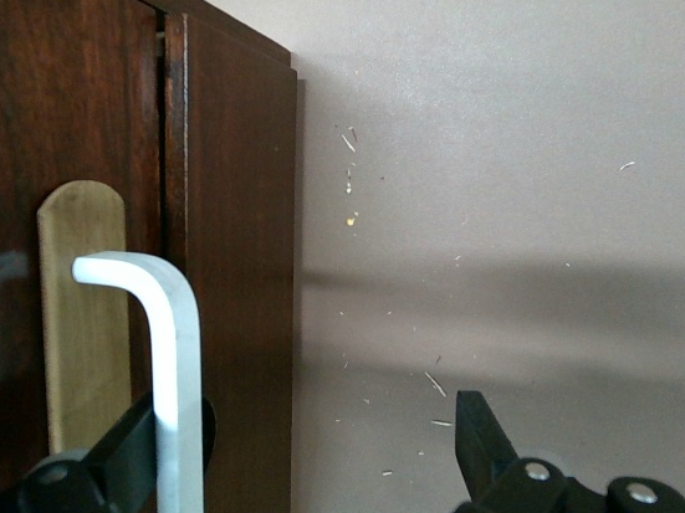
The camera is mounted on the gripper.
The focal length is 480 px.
As viewed from the wrist camera, by how much is the white handle at (160, 287) above or below the gripper's line (mm)? Up: 48 mm
Left or right: which way must the jaws travel to line up with the white handle at (160, 287)? Left
